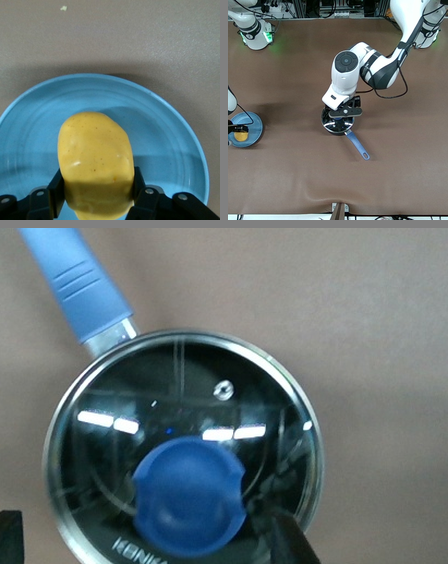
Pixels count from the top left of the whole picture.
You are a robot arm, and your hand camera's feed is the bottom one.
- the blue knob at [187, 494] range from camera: 214 mm
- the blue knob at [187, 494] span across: 62 mm
